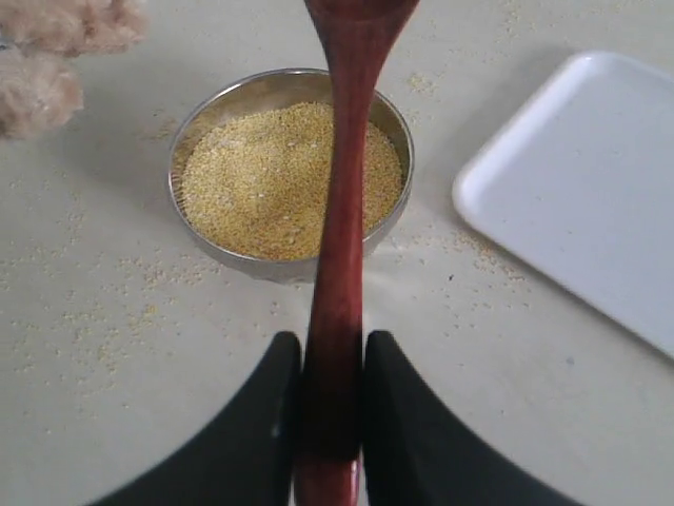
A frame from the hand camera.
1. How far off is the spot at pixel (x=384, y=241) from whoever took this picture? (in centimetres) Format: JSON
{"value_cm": 33.3}
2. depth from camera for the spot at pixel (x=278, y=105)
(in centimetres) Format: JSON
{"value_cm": 33.9}
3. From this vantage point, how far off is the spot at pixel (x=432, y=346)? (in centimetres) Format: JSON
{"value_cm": 29.5}
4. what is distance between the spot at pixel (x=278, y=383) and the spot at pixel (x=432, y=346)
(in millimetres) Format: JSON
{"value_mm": 217}
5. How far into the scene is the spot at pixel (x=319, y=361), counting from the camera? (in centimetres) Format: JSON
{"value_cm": 10.3}
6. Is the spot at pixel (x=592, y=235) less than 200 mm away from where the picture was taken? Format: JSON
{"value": false}
